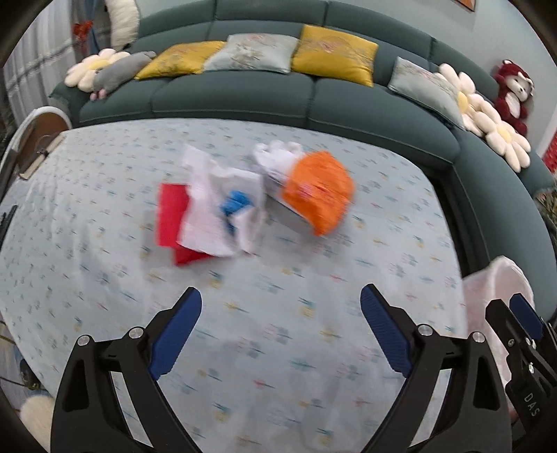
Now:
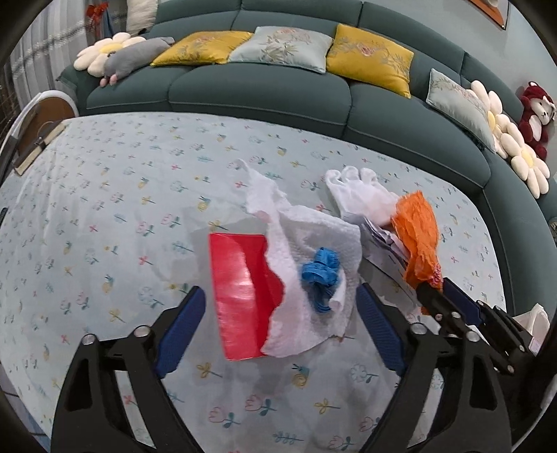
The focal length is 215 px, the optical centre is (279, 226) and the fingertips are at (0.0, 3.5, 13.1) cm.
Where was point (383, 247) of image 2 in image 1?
[278, 185]
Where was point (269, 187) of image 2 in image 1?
[204, 157]
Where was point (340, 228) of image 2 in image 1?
[246, 176]
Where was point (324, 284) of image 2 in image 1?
[230, 211]
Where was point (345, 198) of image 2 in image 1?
[264, 161]
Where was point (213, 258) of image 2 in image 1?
[163, 199]
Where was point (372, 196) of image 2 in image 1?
[286, 158]
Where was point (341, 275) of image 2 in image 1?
[248, 207]
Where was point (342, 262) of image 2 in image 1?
[250, 200]
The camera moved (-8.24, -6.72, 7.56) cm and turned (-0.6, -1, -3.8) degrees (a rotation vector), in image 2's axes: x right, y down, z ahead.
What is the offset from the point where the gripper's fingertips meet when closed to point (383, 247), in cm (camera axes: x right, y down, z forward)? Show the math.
Match in image 1: (278, 185)
Lens distortion: too large to triangulate
Estimated depth ≈ 16.9 cm
Right of the camera ≈ 9.0 cm
Down from the camera ≈ 1.8 cm
Offset = (right, down, depth) - fingertips = (9.0, 1.8, 16.9) - (0.0, 3.5, 13.1) = (9.0, -1.7, 3.8) cm
Is that point where the fingertips would close? no
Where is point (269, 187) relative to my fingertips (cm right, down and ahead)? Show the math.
Match in image 1: (204, 157)
Lens distortion: too large to triangulate
Estimated depth ≈ 18.1 cm
Right of the camera = (x - centre x) · depth / focal length = (269 - 279) · 18.1 / 215 = -0.8 cm
Down from the camera = (y - centre y) · depth / focal length = (187 - 226) · 18.1 / 215 = -3.3 cm
Offset = (right, down, depth) - fingertips = (-0.8, -3.3, 18.1) - (0.0, 3.5, 13.1) = (-0.8, -6.8, 5.0) cm
Is that point where the fingertips would close? no
